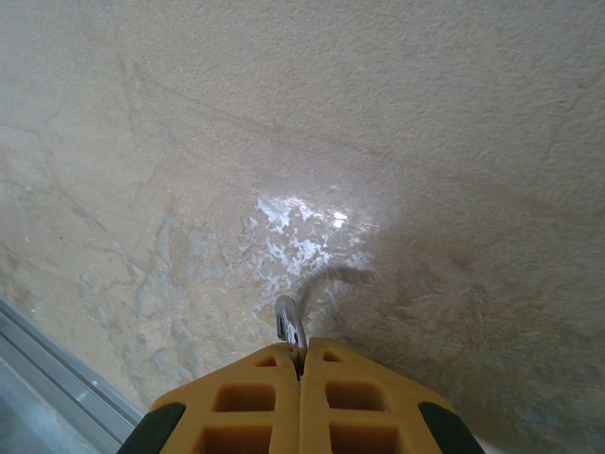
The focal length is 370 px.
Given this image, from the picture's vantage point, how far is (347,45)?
7.4 cm

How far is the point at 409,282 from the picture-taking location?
82mm

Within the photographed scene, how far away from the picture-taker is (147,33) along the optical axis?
10.3 cm

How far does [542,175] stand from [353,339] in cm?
5.7

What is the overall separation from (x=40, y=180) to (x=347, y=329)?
0.509ft

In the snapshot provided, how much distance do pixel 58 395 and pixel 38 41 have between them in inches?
8.97

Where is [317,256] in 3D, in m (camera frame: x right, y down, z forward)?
(0.004, 0.008, 0.094)

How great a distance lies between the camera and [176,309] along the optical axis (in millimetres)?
137

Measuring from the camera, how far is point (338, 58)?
0.08 m

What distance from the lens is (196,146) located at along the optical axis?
4.16 inches

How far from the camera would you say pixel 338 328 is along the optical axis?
97 mm

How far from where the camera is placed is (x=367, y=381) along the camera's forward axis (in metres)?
0.07

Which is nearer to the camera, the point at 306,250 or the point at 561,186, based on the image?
the point at 561,186

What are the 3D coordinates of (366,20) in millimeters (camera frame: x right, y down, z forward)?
(13, -39, 70)

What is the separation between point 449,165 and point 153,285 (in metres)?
0.12

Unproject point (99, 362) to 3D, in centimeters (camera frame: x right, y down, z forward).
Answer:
(-10.5, 7.2, 19.3)

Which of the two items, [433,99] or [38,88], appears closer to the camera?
[433,99]

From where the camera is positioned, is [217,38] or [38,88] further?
[38,88]

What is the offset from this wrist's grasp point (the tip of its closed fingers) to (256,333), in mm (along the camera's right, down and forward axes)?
(-14, 0, 22)

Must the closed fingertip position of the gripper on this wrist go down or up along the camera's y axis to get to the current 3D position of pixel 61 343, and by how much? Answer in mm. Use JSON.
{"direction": "down", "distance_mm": 36}

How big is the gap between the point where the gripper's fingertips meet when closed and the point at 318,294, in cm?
1.7

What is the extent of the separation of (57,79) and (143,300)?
88 mm

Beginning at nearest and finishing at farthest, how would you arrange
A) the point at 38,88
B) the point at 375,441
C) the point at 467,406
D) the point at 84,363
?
the point at 375,441 < the point at 467,406 < the point at 38,88 < the point at 84,363

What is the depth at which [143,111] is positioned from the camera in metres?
0.11

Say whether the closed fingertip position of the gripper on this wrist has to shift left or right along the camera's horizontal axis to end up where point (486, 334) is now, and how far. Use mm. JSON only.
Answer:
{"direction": "right", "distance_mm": 38}

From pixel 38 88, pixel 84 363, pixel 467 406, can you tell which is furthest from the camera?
pixel 84 363

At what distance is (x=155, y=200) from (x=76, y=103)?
48mm
